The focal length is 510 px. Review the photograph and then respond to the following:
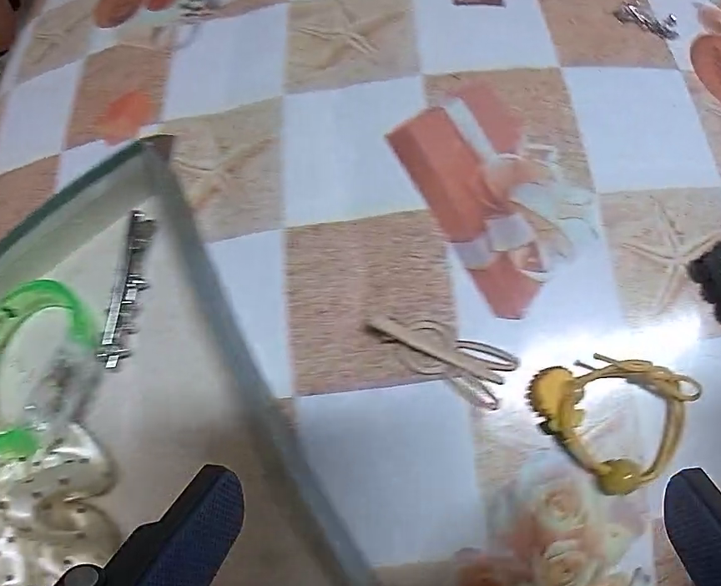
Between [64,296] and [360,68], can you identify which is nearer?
[64,296]

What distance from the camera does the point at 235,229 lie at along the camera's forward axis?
207 millimetres

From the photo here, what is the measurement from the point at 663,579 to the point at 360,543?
0.385 ft

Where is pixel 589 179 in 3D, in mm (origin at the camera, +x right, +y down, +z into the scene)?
(92, -48, 191)

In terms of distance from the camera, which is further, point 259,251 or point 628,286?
point 259,251

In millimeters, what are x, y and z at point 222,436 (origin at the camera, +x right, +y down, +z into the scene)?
(-53, 52, 182)

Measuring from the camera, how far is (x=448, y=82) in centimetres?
21.2

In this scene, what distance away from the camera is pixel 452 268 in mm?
190

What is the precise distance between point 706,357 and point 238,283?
7.39 inches

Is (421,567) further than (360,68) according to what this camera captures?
No

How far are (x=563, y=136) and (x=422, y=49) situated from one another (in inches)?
3.02

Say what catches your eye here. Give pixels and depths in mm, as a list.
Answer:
- tray (183,366): 191 mm

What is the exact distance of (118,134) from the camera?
0.229 meters

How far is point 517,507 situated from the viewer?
0.165 metres

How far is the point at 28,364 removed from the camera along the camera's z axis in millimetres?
200

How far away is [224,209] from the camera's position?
0.690ft

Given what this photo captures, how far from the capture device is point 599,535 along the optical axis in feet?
0.516

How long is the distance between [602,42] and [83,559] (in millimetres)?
314
